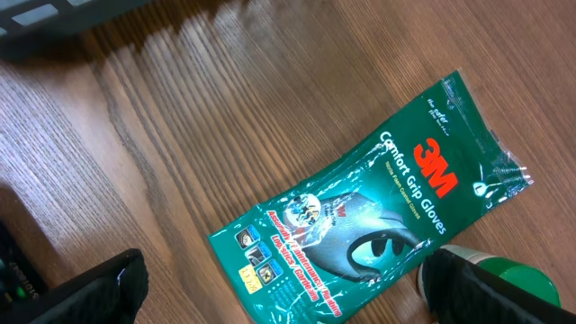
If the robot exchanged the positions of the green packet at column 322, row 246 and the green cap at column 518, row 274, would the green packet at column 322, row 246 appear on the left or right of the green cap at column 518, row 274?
Right
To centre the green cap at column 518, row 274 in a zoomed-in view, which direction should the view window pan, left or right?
Right
